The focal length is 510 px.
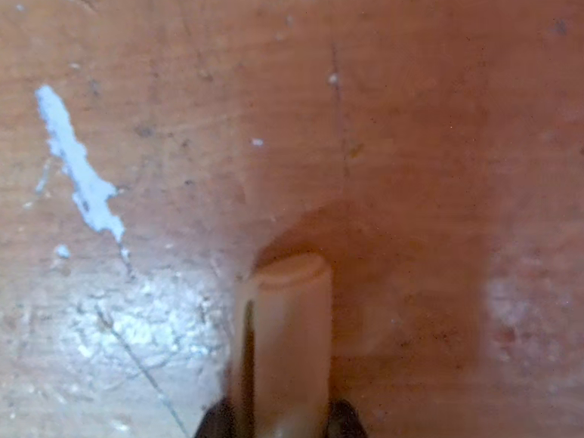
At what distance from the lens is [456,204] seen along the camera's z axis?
85mm

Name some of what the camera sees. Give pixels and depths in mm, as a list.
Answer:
- bench (146,331): 101 mm

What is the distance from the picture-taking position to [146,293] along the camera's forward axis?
0.098 meters

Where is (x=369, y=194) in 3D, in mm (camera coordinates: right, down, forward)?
(13, -4, 86)

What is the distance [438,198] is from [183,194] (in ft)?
0.143

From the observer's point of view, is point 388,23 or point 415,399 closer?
point 388,23

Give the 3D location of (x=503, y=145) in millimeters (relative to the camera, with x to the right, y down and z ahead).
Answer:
(33, -11, 80)

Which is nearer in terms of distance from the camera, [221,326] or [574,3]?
[574,3]

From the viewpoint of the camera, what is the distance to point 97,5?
0.079 m

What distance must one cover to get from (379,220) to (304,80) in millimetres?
26

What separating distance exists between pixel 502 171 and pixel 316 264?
33 millimetres

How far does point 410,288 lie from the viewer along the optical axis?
0.298 ft

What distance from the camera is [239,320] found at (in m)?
0.095

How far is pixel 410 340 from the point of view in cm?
9.5

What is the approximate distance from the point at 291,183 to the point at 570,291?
0.161 feet

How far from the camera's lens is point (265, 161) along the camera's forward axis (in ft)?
0.281

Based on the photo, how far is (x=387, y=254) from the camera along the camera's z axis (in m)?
0.089
